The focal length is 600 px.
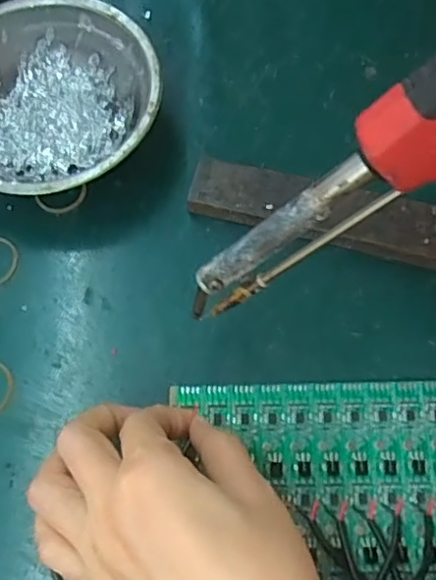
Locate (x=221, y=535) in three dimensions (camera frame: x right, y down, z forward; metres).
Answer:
(0.001, 0.084, 0.209)

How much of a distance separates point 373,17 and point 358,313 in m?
0.200

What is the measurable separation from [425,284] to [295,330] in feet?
0.246

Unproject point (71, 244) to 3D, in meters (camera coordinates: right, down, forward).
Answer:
(-0.082, -0.025, 0.334)

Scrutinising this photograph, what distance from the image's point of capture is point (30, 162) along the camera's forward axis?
1.113 feet

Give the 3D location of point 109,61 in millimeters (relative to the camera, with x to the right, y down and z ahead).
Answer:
(-65, -137, 355)

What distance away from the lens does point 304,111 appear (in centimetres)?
35.8

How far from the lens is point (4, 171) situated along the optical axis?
0.336 metres

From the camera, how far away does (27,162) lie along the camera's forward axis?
0.340m

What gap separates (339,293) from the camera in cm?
32.7

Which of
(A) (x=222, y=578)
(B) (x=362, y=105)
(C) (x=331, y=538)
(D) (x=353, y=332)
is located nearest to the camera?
(A) (x=222, y=578)

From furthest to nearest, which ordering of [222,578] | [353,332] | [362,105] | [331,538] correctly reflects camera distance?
[362,105] > [353,332] > [331,538] > [222,578]

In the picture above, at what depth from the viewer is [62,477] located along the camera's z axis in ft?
0.814

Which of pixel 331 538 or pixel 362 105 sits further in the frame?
pixel 362 105

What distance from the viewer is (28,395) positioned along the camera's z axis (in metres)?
0.310

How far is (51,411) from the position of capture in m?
0.307

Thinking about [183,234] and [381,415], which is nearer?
[381,415]

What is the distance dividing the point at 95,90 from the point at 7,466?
21.7 centimetres

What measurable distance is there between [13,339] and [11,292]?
0.026 m

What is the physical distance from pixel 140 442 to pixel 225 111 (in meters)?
0.210

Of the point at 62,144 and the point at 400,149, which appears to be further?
the point at 62,144

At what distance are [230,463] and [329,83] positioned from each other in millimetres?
232

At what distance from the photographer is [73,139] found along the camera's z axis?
34.2 cm
